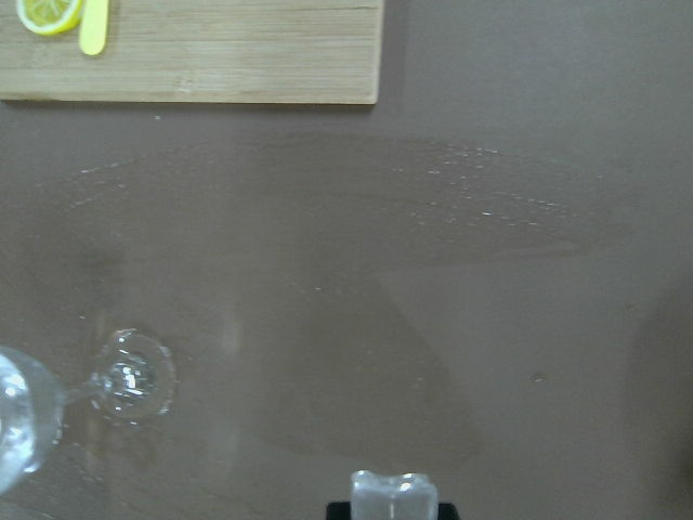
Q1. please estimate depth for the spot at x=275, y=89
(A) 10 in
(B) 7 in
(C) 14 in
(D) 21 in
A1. (C) 14 in

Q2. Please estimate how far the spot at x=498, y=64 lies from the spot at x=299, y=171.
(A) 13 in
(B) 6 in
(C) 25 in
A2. (B) 6 in

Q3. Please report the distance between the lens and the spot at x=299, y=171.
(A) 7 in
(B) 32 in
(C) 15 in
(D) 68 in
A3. (C) 15 in

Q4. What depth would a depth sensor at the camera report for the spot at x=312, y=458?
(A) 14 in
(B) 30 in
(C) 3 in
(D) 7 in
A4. (A) 14 in

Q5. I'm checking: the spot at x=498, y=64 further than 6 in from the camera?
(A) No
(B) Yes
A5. (B) Yes

